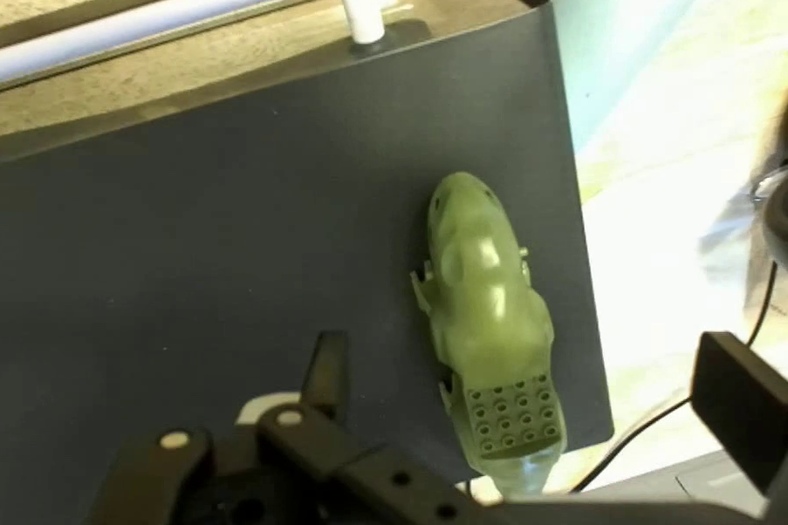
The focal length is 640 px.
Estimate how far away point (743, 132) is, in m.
0.465
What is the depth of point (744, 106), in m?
0.457
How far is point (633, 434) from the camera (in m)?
0.583
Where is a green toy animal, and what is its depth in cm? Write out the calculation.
Location: (479, 298)
Opposite edges: (435, 348), (550, 319)
Apparent span = sqrt((550 - 435)^2 + (348 - 319)^2) = 119 px
Real span: about 4.6 cm
Distance from the camera = focal length * real span / apparent span = 640 * 4.6 / 119 = 24.7 cm
